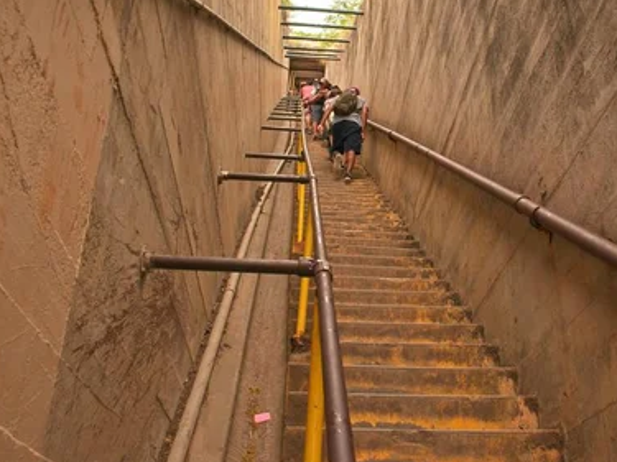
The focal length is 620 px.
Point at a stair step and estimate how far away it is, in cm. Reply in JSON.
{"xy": [445, 451], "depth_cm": 238.0}
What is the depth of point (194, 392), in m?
2.401
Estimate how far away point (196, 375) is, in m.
2.508
